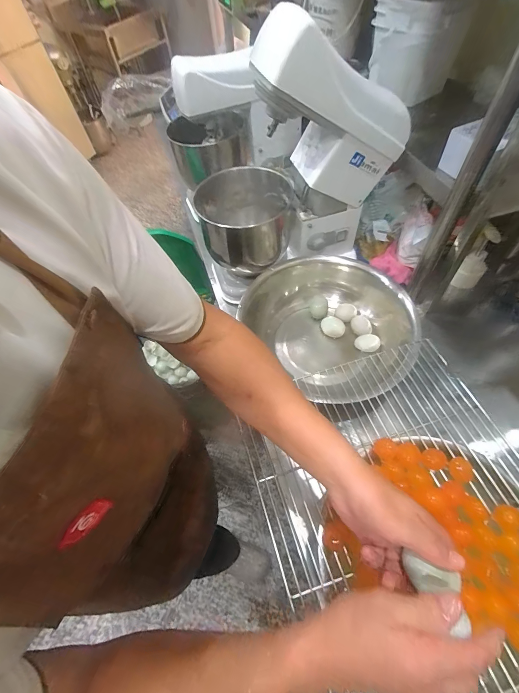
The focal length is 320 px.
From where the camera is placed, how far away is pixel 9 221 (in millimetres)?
197

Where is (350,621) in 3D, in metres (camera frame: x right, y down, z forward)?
(0.079, 0.239, 0.274)

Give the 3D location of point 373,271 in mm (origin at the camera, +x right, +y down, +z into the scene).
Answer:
(267, -177, 742)

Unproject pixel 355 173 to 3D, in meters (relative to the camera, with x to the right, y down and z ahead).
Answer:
(0.205, -0.368, 0.672)

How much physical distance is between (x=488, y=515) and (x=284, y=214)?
0.664 meters

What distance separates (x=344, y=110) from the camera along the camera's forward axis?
21.75 inches

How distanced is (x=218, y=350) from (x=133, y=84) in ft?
5.410

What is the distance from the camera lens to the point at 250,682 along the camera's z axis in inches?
10.34

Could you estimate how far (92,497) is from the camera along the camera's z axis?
0.823ft

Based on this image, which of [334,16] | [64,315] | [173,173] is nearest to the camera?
[64,315]

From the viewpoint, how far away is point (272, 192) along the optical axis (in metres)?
0.770

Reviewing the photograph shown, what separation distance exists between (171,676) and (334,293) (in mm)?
705

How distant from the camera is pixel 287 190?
0.743 meters

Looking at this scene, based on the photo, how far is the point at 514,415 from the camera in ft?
2.159

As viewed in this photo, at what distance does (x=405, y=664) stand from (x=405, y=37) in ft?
3.305

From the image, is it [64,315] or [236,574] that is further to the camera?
[236,574]

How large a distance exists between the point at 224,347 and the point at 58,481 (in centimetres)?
21.1

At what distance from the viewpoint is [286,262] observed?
764 mm

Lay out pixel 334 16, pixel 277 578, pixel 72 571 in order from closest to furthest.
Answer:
pixel 72 571 < pixel 334 16 < pixel 277 578

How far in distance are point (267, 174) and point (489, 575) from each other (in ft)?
2.677

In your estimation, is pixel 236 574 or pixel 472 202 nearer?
pixel 472 202

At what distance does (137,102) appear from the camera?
1.376 metres

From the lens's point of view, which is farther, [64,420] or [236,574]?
[236,574]
